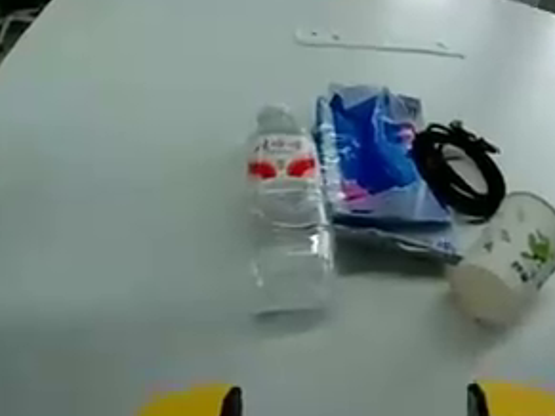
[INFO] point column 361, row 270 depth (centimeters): 27.4
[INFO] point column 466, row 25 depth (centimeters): 73.5
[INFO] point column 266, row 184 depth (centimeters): 25.6
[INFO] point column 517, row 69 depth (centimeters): 60.5
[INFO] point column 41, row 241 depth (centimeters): 26.6
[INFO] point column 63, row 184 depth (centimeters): 30.7
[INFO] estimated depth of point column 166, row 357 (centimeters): 21.9
